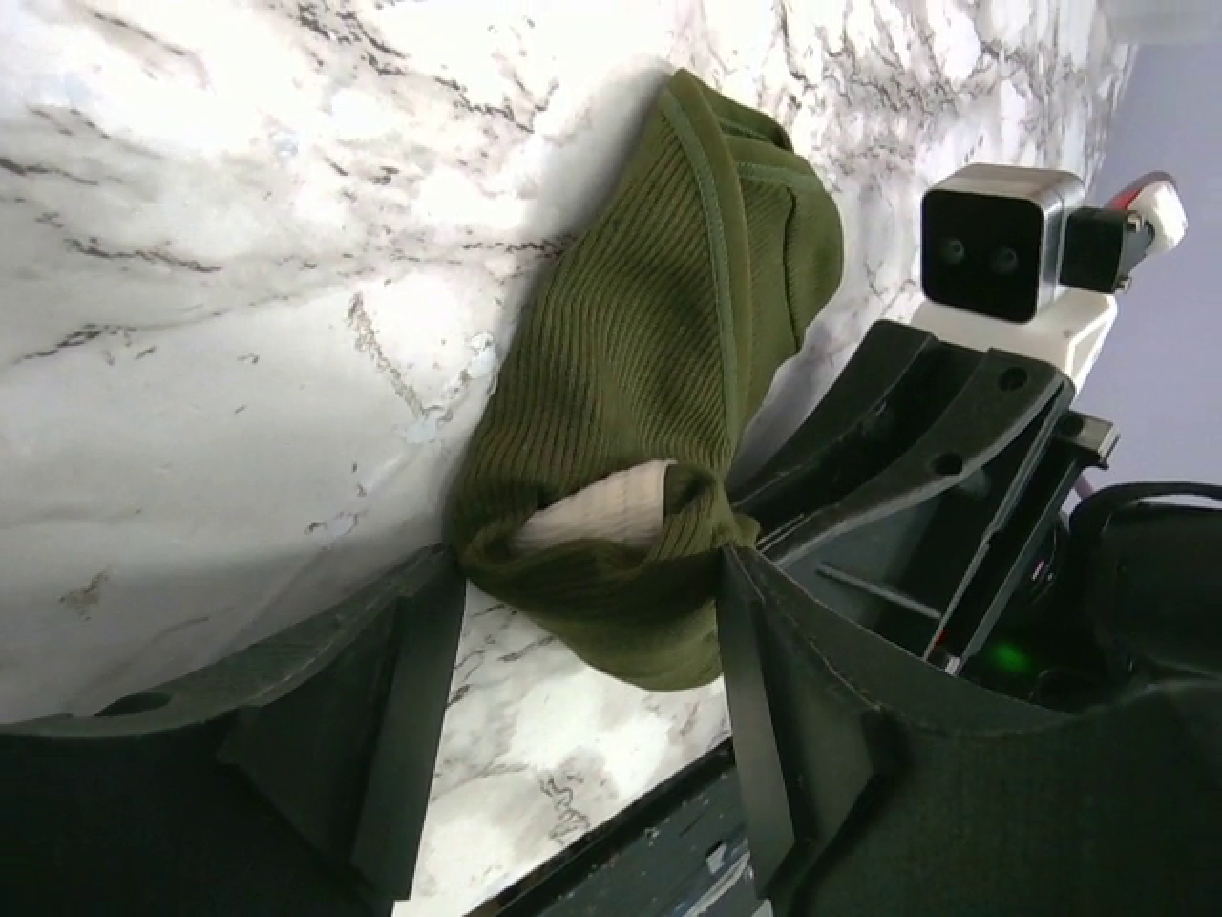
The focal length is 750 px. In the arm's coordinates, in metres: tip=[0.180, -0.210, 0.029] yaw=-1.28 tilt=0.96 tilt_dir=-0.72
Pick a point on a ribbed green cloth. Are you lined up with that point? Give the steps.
Ribbed green cloth: pixel (655, 335)
Going straight down, the gripper lands at: (583, 562)
Gap right in the picture ≈ 0.033 m
Gap up in the picture ≈ 0.038 m
Picture right, in the arm's axes = (cos(yaw), sin(yaw)) = (cos(-1.28), sin(-1.28)) = (0.287, -0.958)
Picture up, in the arm's axes = (-sin(yaw), cos(yaw)) = (0.958, 0.287)
Move = gap right × picture right + gap up × picture up = 0.033 × (0.287, -0.958) + 0.038 × (0.958, 0.287) = (0.046, -0.021) m
Goal = tip + move = (0.180, -0.210) + (0.046, -0.021) = (0.226, -0.231) m
Distance to move = √(0.046² + (-0.021)²) = 0.051 m
Lined up (within 0.02 m)? 0.051 ≥ 0.02, so no
